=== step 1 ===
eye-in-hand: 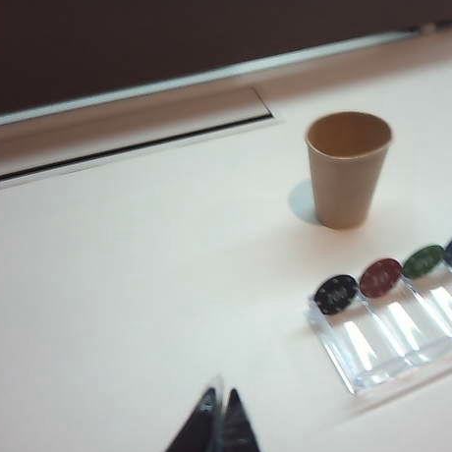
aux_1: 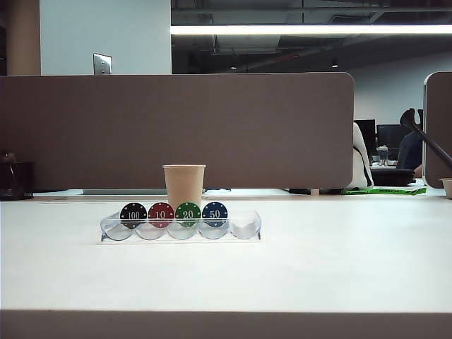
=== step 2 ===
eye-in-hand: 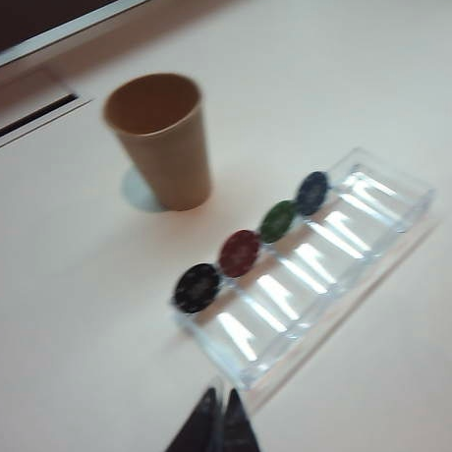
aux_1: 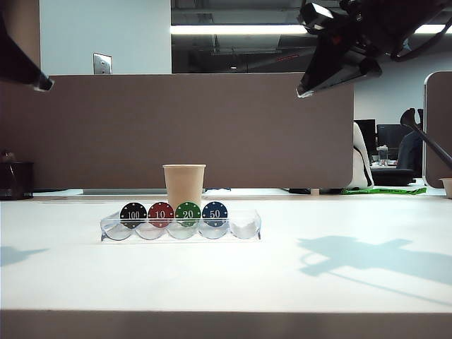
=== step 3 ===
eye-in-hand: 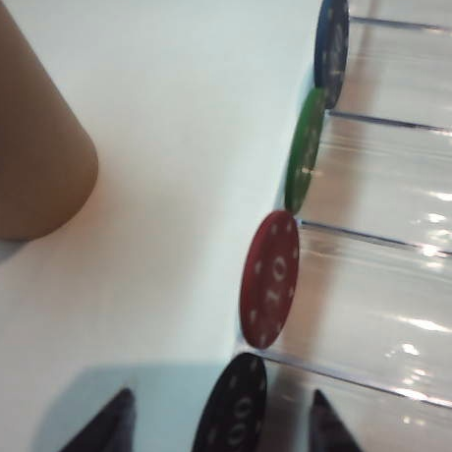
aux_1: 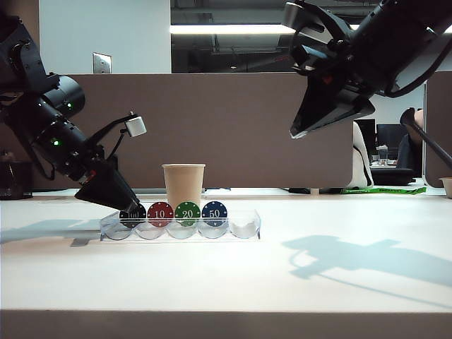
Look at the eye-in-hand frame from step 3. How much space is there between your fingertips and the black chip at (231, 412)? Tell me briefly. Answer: Approximately 10 mm.
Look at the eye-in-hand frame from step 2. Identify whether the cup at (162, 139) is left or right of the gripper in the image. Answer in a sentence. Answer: I'd say left.
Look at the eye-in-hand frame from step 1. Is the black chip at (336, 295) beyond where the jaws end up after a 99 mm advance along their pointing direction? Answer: Yes.
